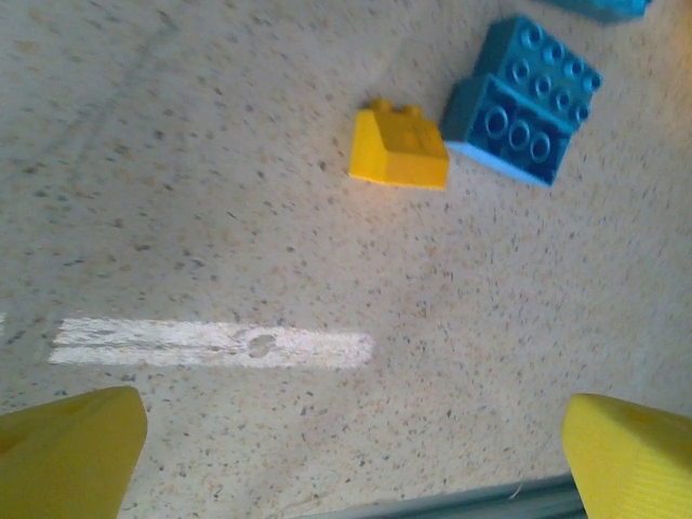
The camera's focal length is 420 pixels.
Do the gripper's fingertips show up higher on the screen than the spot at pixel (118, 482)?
Yes
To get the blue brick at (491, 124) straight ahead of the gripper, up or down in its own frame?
Up
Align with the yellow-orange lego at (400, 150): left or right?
Right
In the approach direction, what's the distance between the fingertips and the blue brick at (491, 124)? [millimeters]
134 millimeters
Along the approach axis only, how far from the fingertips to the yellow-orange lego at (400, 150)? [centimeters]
10.0 centimeters
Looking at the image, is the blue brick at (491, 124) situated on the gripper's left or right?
Right
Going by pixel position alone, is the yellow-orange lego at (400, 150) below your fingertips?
No
